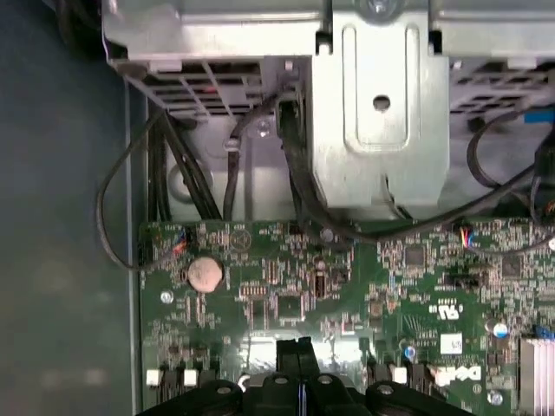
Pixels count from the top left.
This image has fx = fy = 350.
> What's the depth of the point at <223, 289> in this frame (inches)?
Around 8.0 inches.
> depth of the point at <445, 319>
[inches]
Around 8.0 inches.
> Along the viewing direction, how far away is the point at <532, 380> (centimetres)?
Around 19.7 centimetres.
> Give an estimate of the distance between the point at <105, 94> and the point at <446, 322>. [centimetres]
Around 22.6 centimetres.
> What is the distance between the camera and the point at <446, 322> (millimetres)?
Around 203 millimetres.
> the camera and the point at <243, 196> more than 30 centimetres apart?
No.
